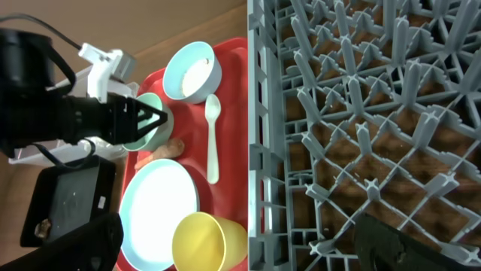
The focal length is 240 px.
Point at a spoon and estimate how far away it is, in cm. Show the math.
Pixel: (213, 102)
Edge pixels: (213, 94), (213, 184)
Size in pixels = 184 − 94 = 90 px
Physical size ≈ 15.8 cm
Distance from the camera = focal length × physical size / size in pixels = 240 × 15.8 / 90 = 42.1 cm
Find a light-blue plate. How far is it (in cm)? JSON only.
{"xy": [161, 196], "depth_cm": 43.4}
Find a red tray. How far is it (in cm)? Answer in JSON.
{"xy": [222, 196], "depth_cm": 37.5}
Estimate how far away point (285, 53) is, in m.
0.379
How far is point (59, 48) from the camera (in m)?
0.637
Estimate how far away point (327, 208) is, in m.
0.292
